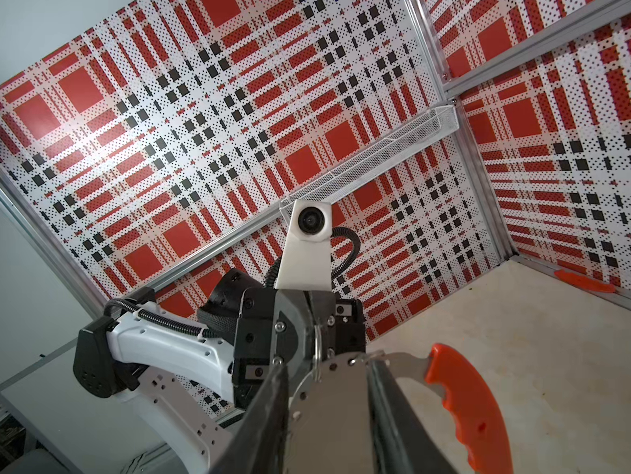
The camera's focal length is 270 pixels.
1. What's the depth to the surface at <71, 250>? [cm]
69.7 cm.
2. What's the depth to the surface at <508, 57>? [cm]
43.8 cm.
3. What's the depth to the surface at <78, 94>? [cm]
62.2 cm.
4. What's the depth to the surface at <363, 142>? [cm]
67.9 cm.
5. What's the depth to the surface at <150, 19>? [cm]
59.6 cm.
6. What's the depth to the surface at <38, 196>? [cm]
66.6 cm.
